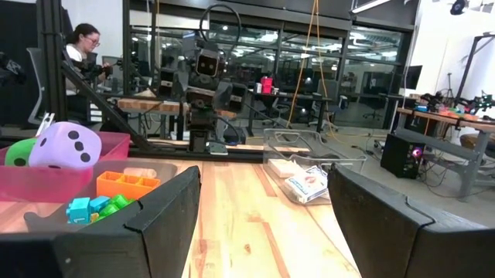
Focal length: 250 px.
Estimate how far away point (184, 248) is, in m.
0.086
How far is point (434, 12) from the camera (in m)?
3.980
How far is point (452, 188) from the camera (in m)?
2.879
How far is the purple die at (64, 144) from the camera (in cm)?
42.6
